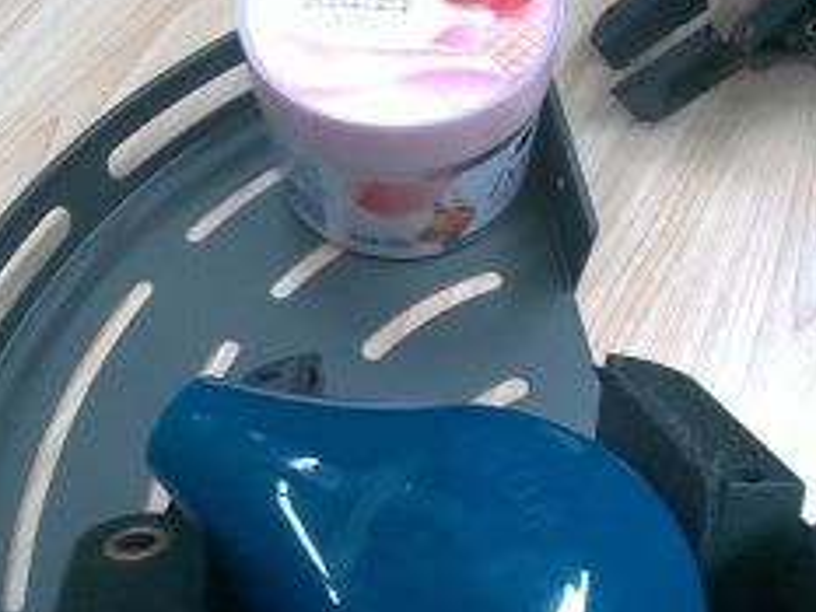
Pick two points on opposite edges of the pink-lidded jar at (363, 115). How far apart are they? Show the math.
True span ~ 8.2 cm
Endpoints: (264, 115), (537, 115)
Span in the image = 537 - 264 = 273 px
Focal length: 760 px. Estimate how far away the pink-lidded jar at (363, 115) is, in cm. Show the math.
Distance from the camera = focal length * true span / span in the image = 760 * 8.2 / 273 = 22.8 cm
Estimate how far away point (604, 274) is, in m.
0.266
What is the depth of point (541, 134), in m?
0.263
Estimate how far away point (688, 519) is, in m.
0.082
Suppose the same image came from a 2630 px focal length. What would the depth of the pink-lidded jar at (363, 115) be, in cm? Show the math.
Distance from the camera = focal length * true span / span in the image = 2630 * 8.2 / 273 = 79.0 cm
